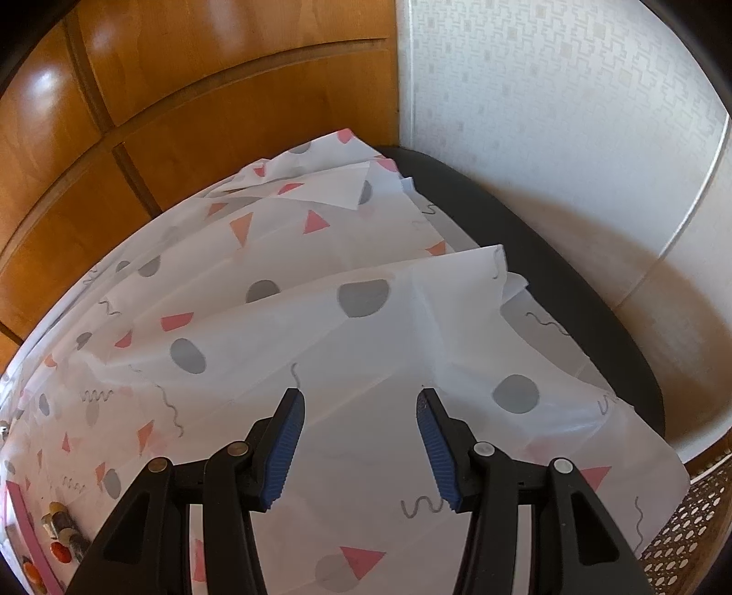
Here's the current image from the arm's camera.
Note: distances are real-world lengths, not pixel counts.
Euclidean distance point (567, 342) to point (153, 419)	35.2 centimeters
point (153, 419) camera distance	17.8 centimeters
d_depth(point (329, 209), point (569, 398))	11.2 centimeters
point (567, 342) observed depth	18.9 centimeters
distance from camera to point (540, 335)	19.6 centimeters
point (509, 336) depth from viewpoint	19.5 centimeters
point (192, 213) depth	28.9 centimeters
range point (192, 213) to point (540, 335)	39.6 centimeters
